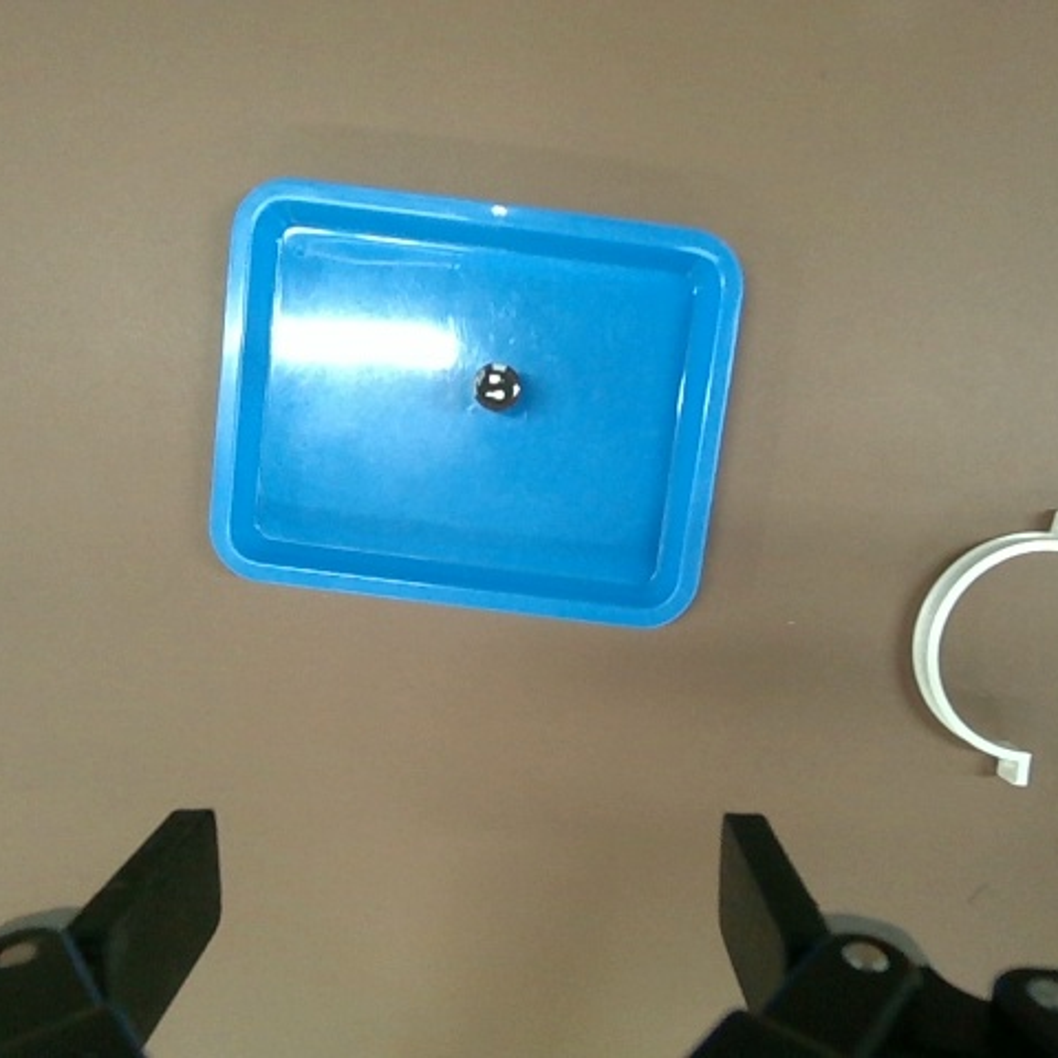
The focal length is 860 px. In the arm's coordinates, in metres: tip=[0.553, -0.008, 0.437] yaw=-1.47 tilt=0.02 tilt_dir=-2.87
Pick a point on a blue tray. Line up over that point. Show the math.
Blue tray: at (448, 594)
Spot straight below the gripper: (507, 561)
Error right in the picture ~ -0.040 m
Error up in the picture ~ -0.018 m
Picture right, in the arm's axes = (cos(yaw), sin(yaw)) = (cos(-1.47), sin(-1.47)) = (0.101, -0.995)
Picture up, in the arm's axes = (-sin(yaw), cos(yaw)) = (0.995, 0.101)
Move = error right * picture right + error up * picture up = -0.040 * (0.101, -0.995) + (-0.018) * (0.995, 0.101) = (-0.022, 0.038) m
Goal = tip + move = (0.553, -0.008) + (-0.022, 0.038) = (0.531, 0.030) m
Length of the move = sqrt((-0.022)**2 + 0.038**2) = 0.044 m
Lined up before the move (within 0.02 m)? 0.044 >= 0.02, so no
